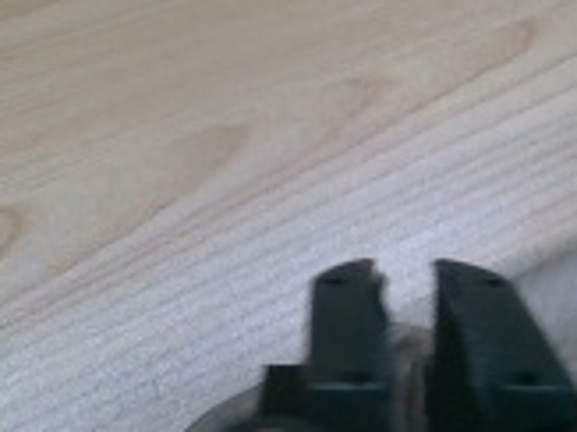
In this picture, how far from the camera is point (72, 164)?

6.5 inches

Please tell me the depth of point (107, 246) as seen from the camera.

6.2 inches

Need depth of point (207, 302) from the camera.

6.0 inches

What is the depth value of point (299, 69)?

7.3 inches

What's the camera depth reading for point (270, 69)?

7.3 inches

Depth-wise, point (532, 125) or point (76, 306): which comes first?

point (76, 306)

